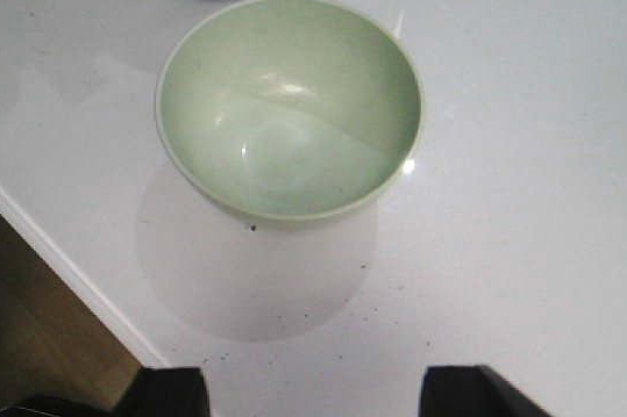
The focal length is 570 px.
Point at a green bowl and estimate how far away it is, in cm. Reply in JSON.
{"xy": [287, 100], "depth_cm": 33.5}
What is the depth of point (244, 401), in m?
0.289
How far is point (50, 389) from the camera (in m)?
0.968
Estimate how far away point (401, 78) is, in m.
0.297
